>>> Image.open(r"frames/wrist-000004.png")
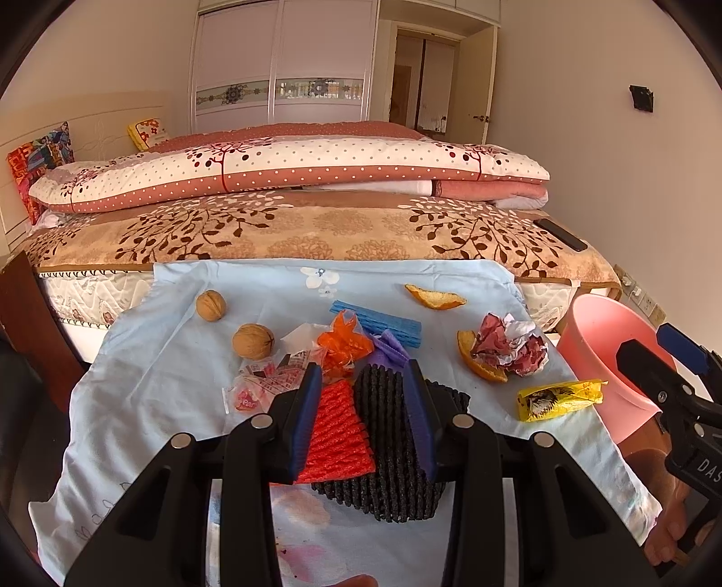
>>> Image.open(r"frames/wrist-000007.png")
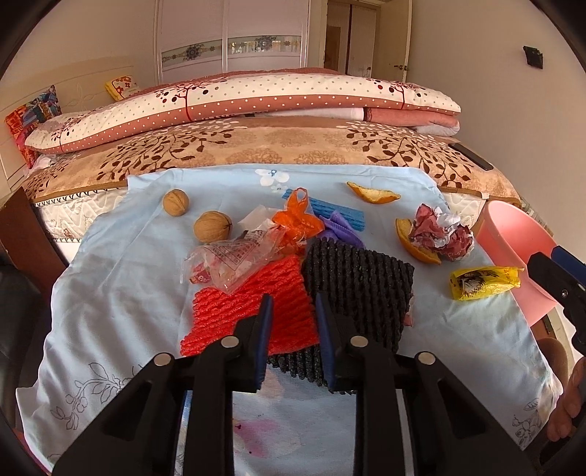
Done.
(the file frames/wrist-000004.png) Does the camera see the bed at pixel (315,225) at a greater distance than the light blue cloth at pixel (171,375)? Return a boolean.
true
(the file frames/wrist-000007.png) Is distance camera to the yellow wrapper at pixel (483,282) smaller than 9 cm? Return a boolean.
false
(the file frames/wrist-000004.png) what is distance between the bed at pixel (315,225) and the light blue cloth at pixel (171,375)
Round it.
They're about 33 cm apart.
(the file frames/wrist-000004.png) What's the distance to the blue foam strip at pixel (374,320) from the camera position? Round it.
The blue foam strip at pixel (374,320) sits about 24 cm away.
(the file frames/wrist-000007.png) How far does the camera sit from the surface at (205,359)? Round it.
The surface at (205,359) sits about 7 cm away.
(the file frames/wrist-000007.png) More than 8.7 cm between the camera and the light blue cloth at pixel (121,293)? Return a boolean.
true
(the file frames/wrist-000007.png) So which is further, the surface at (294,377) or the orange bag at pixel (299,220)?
Probably the orange bag at pixel (299,220).
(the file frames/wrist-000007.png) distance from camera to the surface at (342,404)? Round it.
I'd say 11 cm.
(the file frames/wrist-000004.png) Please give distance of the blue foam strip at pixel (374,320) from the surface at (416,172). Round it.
Around 45 cm, point to point.
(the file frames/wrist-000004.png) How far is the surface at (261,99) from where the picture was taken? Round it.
183 cm from the camera.
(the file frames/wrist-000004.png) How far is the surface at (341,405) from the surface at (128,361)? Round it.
That's roughly 22 cm.
